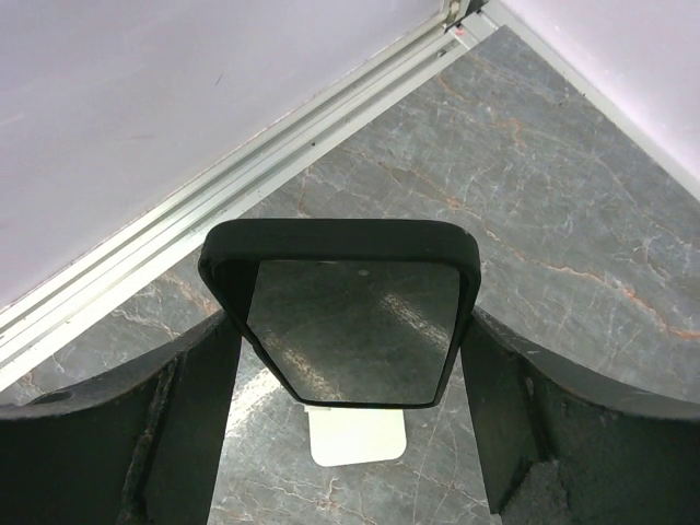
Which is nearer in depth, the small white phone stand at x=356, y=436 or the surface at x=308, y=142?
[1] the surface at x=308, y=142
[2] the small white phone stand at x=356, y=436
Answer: 2
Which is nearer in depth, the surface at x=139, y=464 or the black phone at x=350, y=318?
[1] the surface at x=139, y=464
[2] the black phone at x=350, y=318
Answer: 1
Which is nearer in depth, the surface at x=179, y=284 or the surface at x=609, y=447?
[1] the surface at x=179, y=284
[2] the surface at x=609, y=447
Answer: 2
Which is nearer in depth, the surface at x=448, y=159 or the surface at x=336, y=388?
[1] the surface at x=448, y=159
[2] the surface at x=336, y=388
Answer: 2
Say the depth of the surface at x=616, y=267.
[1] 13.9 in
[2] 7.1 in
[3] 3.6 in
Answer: 1
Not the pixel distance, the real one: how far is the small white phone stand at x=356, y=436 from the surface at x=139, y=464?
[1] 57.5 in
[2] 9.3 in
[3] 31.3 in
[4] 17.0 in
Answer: 2
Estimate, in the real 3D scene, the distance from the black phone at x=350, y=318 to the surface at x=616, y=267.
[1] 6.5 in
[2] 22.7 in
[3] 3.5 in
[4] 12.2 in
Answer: 4
